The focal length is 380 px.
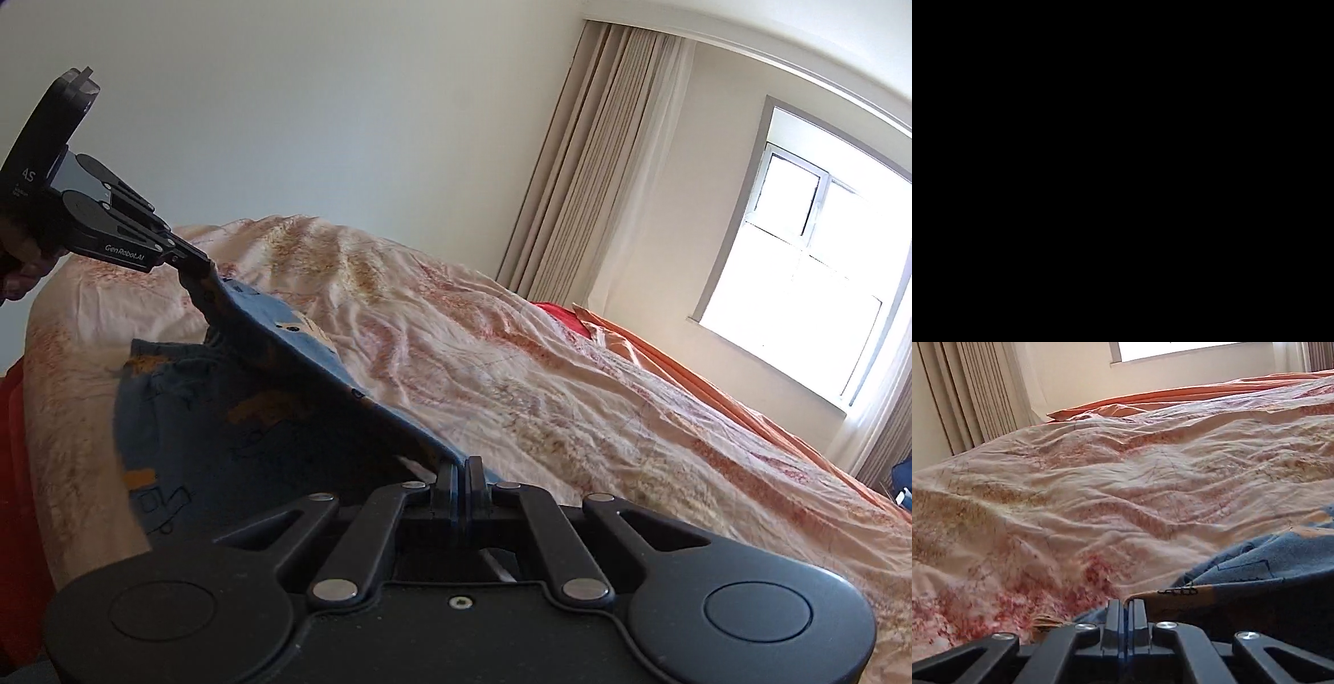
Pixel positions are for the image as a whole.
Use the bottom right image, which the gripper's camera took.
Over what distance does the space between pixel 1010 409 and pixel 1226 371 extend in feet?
5.327

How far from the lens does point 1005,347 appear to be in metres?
2.314

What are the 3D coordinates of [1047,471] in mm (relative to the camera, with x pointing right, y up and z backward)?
(-111, 61, -549)

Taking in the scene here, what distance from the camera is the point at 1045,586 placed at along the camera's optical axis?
344 mm

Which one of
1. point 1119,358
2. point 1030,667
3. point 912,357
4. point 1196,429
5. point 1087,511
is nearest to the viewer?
point 1030,667

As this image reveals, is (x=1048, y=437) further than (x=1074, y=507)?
Yes

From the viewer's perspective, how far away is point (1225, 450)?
0.543 meters

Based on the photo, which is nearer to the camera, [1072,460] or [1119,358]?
[1072,460]

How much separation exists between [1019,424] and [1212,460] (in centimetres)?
226.0

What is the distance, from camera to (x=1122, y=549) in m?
0.361

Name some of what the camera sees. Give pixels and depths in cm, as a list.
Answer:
- orange sheet [1172,393]: 142.8 cm
- bed [1121,490]: 46.7 cm

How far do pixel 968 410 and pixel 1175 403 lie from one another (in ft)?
5.817

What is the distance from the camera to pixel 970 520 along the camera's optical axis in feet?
1.434

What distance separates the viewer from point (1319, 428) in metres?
0.536

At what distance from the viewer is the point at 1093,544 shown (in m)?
0.371

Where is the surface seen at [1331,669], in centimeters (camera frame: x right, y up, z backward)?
(4.7, -3.5, -7.1)

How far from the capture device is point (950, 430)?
99.66 inches

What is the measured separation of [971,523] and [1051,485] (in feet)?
0.391
